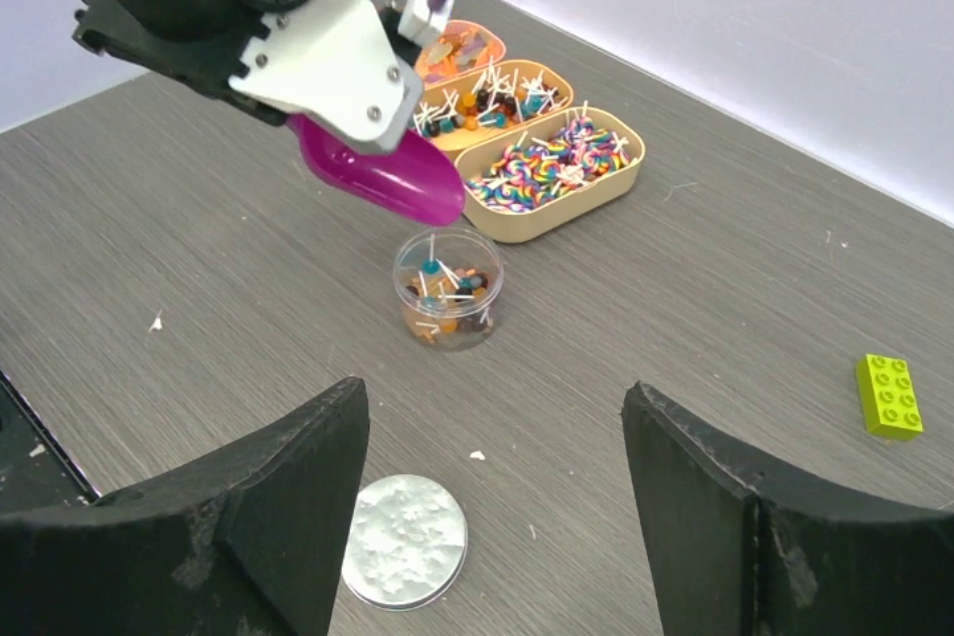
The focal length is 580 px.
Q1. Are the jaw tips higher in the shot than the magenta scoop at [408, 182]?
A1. No.

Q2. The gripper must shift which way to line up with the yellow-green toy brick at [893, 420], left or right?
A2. Looks like right.

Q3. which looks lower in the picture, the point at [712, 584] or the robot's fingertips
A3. The point at [712, 584] is lower in the picture.

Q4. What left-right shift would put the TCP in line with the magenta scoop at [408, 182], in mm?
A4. Probably 61 millimeters left.

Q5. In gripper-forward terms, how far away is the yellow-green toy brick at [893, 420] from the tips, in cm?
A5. About 13.5 centimeters, forward only.

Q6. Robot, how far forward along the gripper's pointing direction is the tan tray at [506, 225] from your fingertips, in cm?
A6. About 30.9 centimeters, forward only.

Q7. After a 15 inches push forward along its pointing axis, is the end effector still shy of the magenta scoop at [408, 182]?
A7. No.

